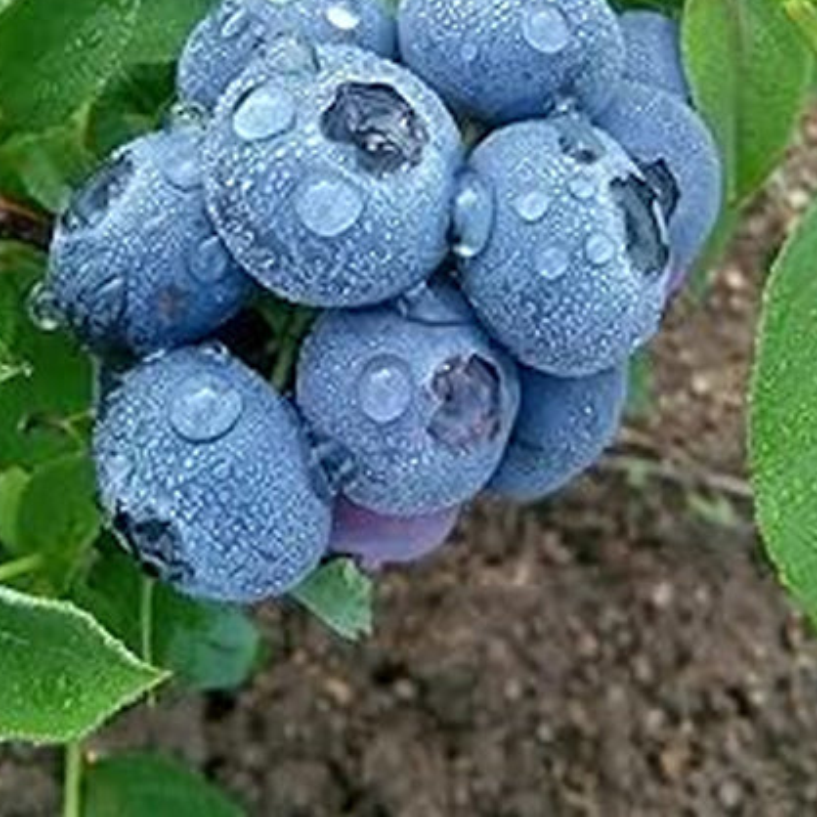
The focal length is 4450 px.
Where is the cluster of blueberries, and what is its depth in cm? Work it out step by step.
Location: (403, 255)
Edges: (110, 518), (655, 14)
Size in pixels = sqrt((655 - 110)^2 + (518 - 14)^2) = 742 px
Actual size: about 5.0 cm
Distance from the camera = focal length * actual size / size in pixels = 4450 * 5.0 / 742 = 30.0 cm
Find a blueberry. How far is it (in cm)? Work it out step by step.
Location: (333, 176)
Edges: (268, 61), (397, 294)
Size in pixels = sqrt((397 - 268)^2 + (294 - 61)^2) = 266 px
Actual size: about 1.7 cm
Distance from the camera = focal length * actual size / size in pixels = 4450 * 1.7 / 266 = 28.4 cm
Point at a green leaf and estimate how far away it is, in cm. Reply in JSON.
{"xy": [743, 71], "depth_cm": 33.9}
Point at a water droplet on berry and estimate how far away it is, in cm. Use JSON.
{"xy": [472, 215], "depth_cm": 29.1}
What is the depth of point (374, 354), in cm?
29.4
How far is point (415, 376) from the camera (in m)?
0.292
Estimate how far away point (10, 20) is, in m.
0.328
